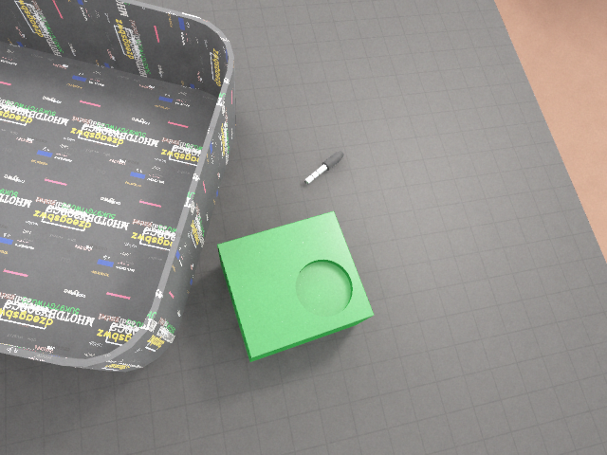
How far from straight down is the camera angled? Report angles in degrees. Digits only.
21

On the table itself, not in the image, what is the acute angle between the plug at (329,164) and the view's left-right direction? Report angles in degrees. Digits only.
43

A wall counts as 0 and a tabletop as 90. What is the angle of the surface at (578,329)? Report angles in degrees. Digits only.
90

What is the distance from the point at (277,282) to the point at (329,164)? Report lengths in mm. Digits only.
165

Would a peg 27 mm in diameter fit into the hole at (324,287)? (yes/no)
Yes

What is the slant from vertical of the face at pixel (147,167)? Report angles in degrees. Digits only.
90

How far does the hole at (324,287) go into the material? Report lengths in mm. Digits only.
7

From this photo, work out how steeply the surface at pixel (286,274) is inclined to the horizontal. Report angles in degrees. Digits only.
0

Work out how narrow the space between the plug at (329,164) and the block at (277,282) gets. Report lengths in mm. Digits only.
56

